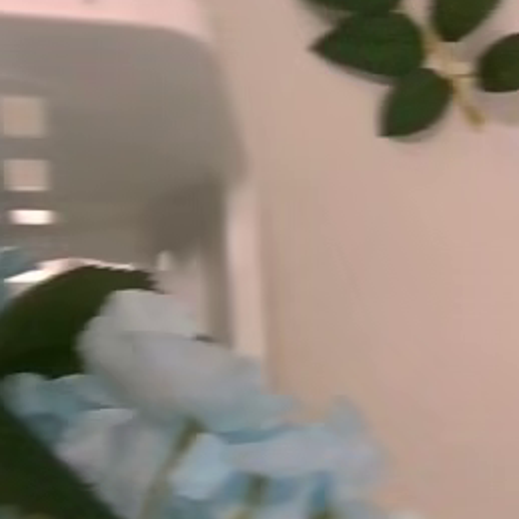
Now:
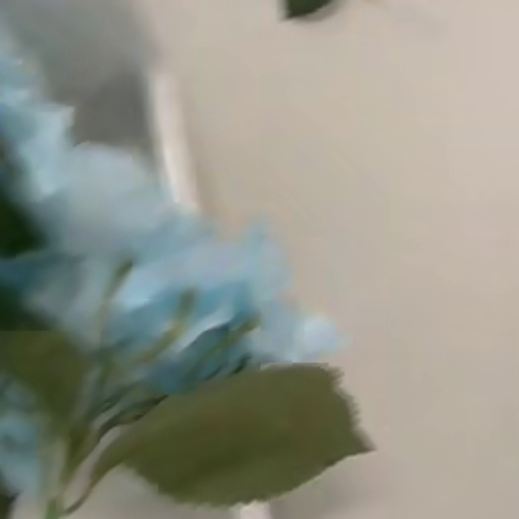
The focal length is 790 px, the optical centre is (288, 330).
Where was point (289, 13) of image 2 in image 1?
[387, 130]
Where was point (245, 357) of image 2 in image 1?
out of view
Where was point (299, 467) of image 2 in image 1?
out of view
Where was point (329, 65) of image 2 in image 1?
[421, 192]
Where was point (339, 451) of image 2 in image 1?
out of view
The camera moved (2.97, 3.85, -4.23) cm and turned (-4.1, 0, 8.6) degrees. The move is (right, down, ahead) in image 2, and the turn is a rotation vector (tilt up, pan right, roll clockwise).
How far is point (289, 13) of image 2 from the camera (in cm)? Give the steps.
Match in image 1: (387, 130)
Lens distortion: small
Without the rotation = (387, 130) rotated by (4.1, 0, -8.6) degrees = (353, 56)
Disparity in x = 353 − 289 = 64 px
Pixels from centre = 353 − 288 = 65 px
Depth = (focal length × move right − pixels from centre × move ahead) / disparity = (790 × 2.97 − 65 × (-4.23)) / 64 = (2346.3 − (-274.95)) / 64 = 2621.25 / 64 = 41.0 cm
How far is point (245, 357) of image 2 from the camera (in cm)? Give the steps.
Match in image 1: out of view, so can't triangulate
Depth by eye ≈ 27.8 cm
